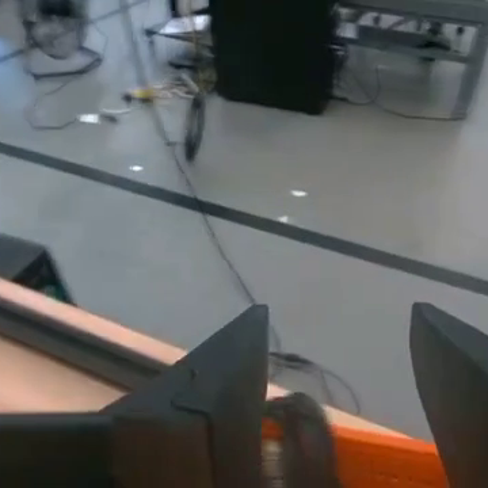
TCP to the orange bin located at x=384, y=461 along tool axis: 4.8 cm
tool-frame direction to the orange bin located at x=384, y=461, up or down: down
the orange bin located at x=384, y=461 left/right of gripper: right
